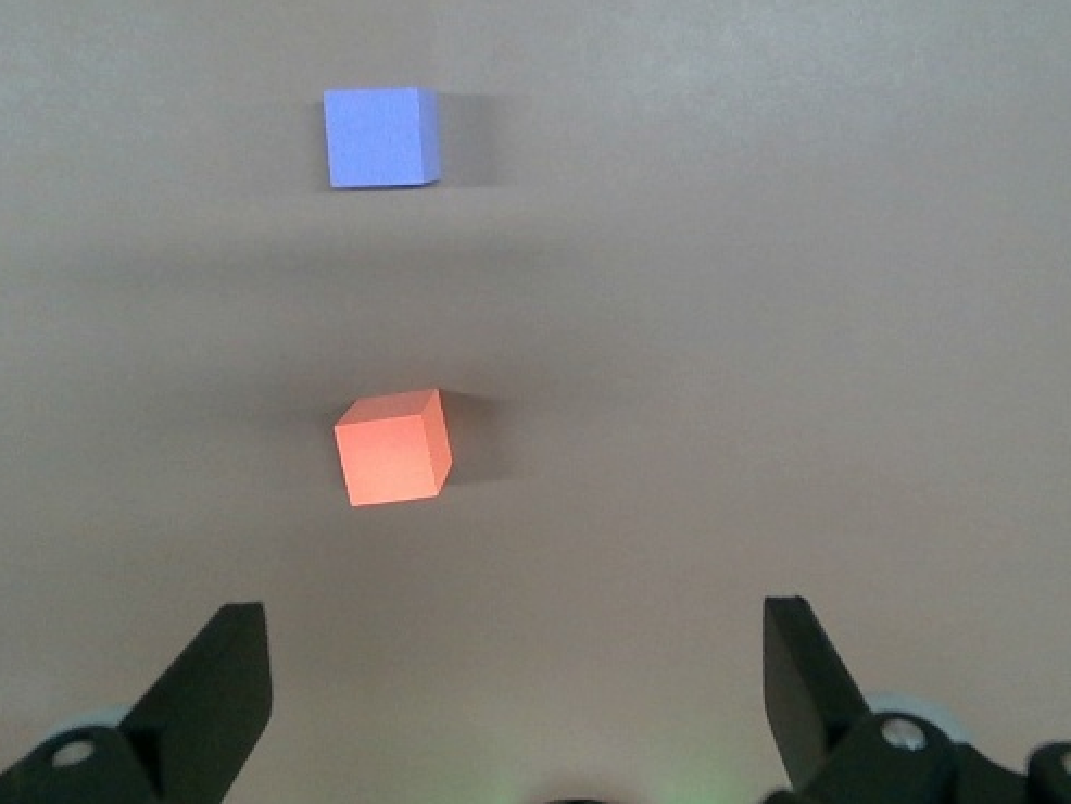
The true width of the purple block near (383, 137) is 3.0 inches.
distance from the purple block near (383, 137) to the orange block near (396, 446) is roughly 8.1 inches
From where the picture was taken, the purple block near (383, 137) is about 20.6 inches away.
